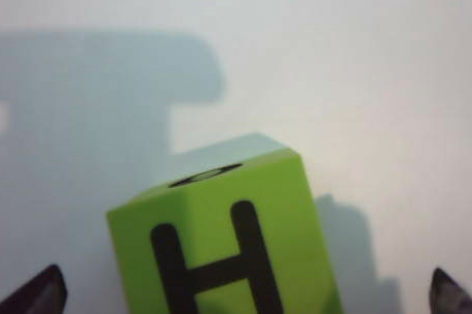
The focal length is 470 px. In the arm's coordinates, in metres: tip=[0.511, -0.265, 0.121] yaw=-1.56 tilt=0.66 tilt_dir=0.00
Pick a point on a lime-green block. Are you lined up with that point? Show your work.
Lime-green block: at (227, 260)
Where the gripper would land if lowered straight down: (251, 264)
Gap right in the image ≈ -0.006 m
Gap up in the image ≈ 0.001 m
Image right, in the arm's axes = (cos(yaw), sin(yaw)) = (cos(-1.56), sin(-1.56)) = (0.011, -1.000)
Image up, in the arm's axes = (-sin(yaw), cos(yaw)) = (1.000, 0.011)
Move = gap right · image right + gap up · image up = -0.006 · (0.011, -1.000) + 0.001 · (1.000, 0.011) = (0.001, 0.006) m
New position = tip + move = (0.511, -0.265) + (0.001, 0.006) = (0.512, -0.259) m
Length of the move = √(0.001² + 0.006²) = 0.006 m
Lined up (within 0.02 m)? 0.006 < 0.02, so yes
